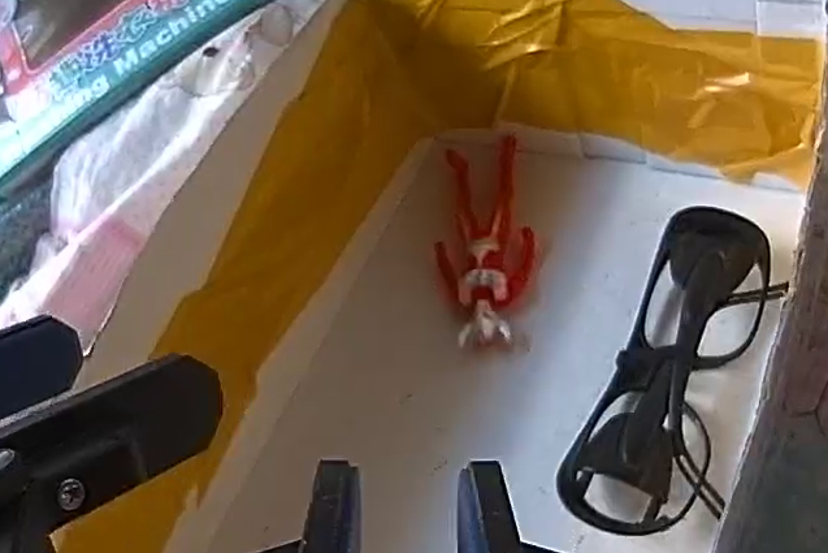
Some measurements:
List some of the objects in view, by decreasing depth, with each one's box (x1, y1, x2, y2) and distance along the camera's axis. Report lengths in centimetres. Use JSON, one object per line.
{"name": "red toy figure", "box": [435, 135, 536, 349], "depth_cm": 36.2}
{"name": "black glasses", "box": [556, 207, 786, 536], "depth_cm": 27.7}

